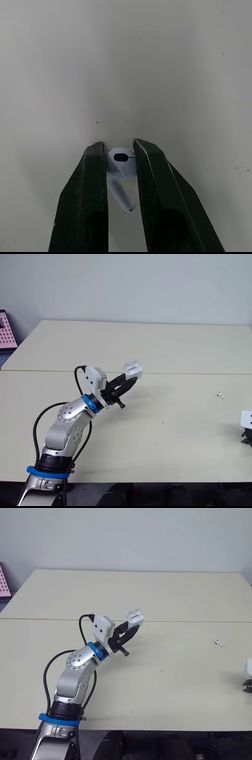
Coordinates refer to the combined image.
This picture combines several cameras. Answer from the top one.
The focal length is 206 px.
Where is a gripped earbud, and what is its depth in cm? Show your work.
Pixel: (122, 163)
Edges: (121, 147), (121, 208)
Apparent size = 208 - 147 = 61 px
True size ~ 3.0 cm
Depth = focal length * true size / apparent size = 206 * 3.0 / 61 = 10.1 cm
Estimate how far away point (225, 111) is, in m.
0.095
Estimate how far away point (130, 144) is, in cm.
10.0
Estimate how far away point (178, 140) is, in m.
0.099
